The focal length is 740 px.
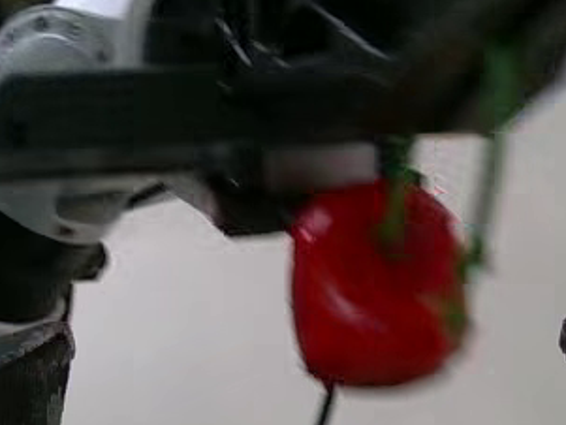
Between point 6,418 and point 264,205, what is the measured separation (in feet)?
0.189

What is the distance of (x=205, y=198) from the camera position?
0.128 meters

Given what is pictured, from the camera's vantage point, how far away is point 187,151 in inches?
4.64

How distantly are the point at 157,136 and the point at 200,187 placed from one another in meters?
0.013

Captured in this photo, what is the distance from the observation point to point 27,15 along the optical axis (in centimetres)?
23.6

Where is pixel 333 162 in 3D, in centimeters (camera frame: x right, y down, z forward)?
(0.8, -0.7, 11.3)

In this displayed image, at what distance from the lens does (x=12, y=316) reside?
0.864ft

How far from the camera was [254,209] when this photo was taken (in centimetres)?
12.2

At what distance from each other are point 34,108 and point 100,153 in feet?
0.041

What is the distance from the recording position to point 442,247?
10.2 centimetres

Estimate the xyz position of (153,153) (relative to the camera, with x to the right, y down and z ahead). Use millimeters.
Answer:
(-21, -9, 118)

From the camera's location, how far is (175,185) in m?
0.131

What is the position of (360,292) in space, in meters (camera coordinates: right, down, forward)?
(0.010, 0.011, 0.098)

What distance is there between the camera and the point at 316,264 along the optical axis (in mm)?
102

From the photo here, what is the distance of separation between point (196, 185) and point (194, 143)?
0.036 ft

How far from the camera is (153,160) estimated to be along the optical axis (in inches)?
4.70
